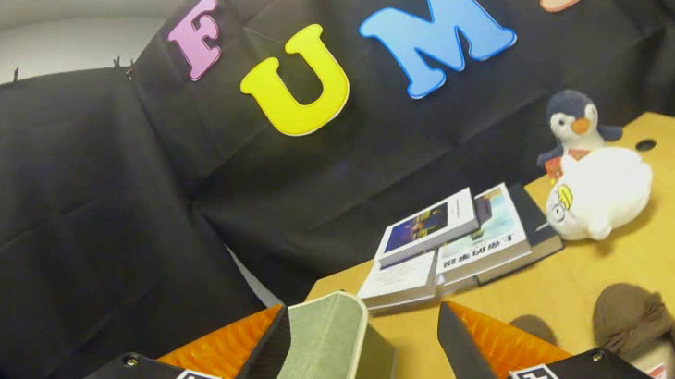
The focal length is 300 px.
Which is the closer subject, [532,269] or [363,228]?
[532,269]

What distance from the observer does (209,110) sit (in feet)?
3.29

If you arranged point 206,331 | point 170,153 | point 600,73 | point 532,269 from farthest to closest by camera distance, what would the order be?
point 170,153
point 206,331
point 600,73
point 532,269

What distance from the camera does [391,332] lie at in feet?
1.59

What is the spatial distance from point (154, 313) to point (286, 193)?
0.65 metres

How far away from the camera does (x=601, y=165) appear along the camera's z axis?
0.34 m

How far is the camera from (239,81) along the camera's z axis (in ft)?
3.04

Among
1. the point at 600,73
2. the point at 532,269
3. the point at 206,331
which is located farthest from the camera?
the point at 206,331

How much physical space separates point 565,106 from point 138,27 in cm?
315.2

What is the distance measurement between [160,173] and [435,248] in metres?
1.01

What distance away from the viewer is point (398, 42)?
715 millimetres

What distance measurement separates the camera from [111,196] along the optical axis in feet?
2.70

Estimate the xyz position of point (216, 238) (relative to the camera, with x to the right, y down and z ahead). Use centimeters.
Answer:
(-48.5, 22.0, 113.5)

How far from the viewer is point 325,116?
0.87 metres

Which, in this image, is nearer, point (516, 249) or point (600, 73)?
point (516, 249)

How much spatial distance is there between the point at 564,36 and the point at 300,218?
103.7cm

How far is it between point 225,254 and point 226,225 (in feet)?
0.45

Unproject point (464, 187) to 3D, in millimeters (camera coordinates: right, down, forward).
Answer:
(356, -8, 800)

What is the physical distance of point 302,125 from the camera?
902mm

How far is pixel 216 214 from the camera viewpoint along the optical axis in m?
1.12

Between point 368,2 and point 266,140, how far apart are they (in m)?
0.58

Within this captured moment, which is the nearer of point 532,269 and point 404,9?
point 532,269

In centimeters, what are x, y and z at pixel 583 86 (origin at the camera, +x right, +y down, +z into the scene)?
(64.3, -32.0, 56.1)
